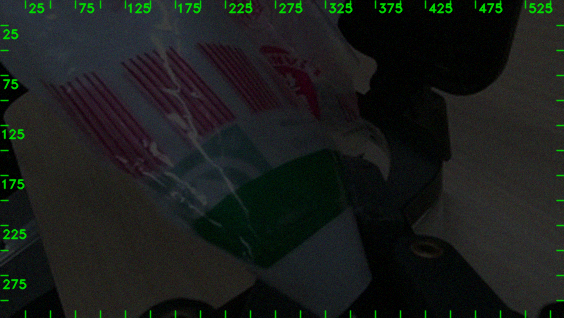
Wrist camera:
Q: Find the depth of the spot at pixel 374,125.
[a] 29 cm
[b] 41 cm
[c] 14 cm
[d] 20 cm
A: [c]
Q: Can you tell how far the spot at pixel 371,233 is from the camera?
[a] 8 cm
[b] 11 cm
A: [a]
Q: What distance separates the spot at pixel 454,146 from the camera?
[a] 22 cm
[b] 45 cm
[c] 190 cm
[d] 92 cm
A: [a]
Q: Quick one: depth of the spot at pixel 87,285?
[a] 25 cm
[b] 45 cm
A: [a]
